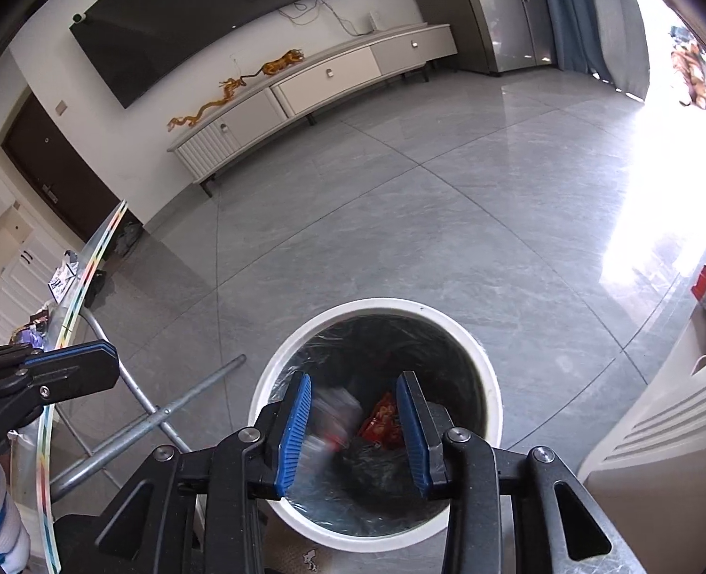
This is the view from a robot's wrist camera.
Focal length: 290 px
> Pick the nearer of the point at (265,189) and the point at (196,202).
the point at (265,189)
> How far into the scene is the point at (182,186), counting from the camera?
1.62 m
> what depth is the point at (148,184) at
1.49 m
> For the point at (168,104) and the point at (517,488), which is farther from the camera?
the point at (168,104)
